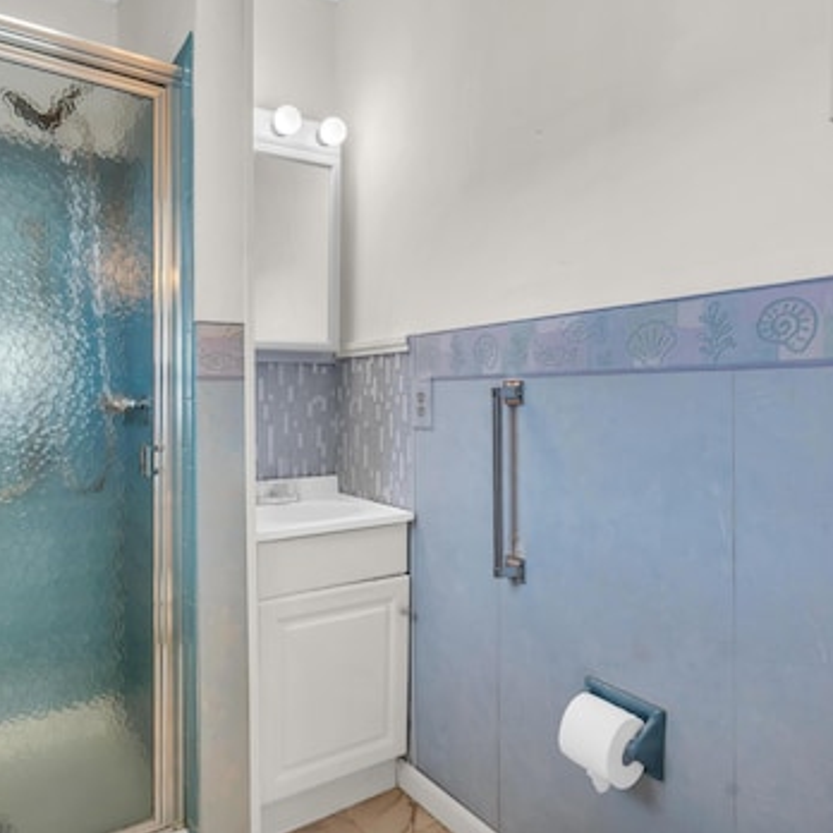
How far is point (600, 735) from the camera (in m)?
1.256
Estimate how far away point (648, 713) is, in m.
1.263
